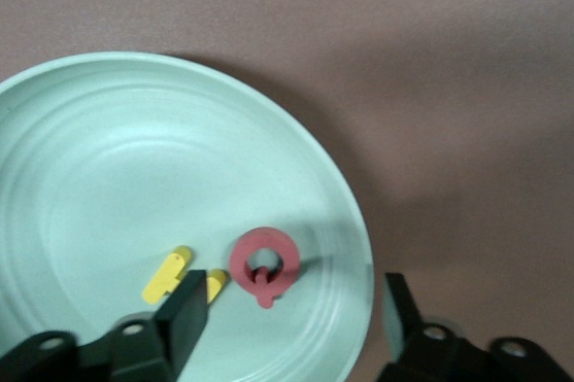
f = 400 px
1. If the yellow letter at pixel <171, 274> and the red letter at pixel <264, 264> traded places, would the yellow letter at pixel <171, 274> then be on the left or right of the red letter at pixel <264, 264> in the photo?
right
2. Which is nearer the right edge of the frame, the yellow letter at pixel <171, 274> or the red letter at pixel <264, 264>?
the red letter
